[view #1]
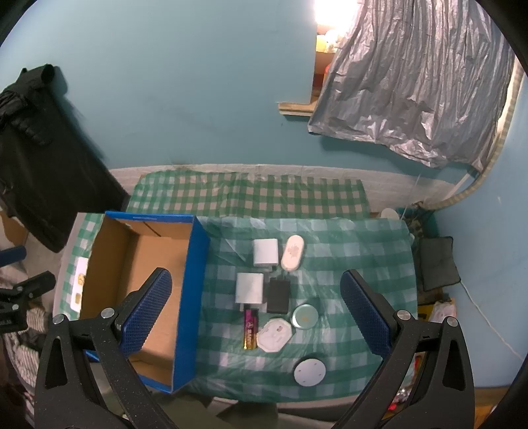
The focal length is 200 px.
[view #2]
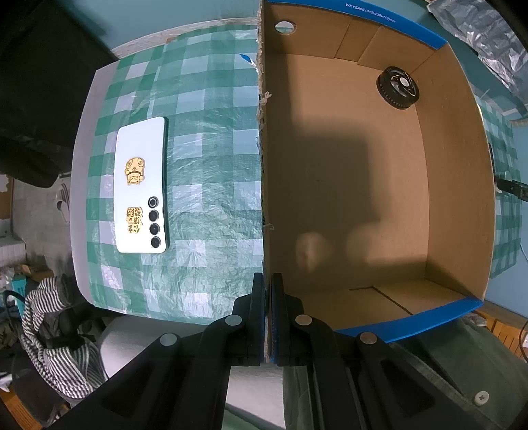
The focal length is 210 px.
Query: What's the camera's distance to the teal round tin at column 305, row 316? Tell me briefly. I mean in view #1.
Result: 29.2 centimeters from the camera.
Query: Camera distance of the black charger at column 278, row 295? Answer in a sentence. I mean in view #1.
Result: It's about 33.2 centimeters away.
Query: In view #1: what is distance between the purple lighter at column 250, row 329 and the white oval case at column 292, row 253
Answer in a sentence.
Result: My estimate is 16.6 centimeters.
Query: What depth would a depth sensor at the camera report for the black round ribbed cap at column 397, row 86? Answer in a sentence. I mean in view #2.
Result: I'd estimate 18.7 centimeters.
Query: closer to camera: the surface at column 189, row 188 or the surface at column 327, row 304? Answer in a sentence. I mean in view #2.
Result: The surface at column 327, row 304 sits closer.
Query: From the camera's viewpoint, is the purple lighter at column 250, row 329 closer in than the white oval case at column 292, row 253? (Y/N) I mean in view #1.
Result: Y
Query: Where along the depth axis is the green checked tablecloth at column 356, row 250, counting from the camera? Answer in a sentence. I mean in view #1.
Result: It's 39.6 centimeters away.
